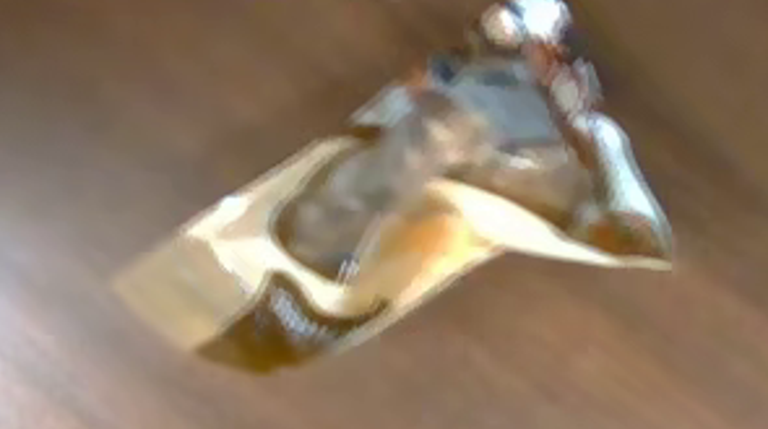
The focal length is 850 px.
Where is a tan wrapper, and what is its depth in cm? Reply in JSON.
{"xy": [477, 170], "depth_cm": 33.4}
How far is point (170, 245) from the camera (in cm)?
35.4
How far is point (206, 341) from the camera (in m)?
0.337
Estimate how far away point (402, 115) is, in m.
0.364
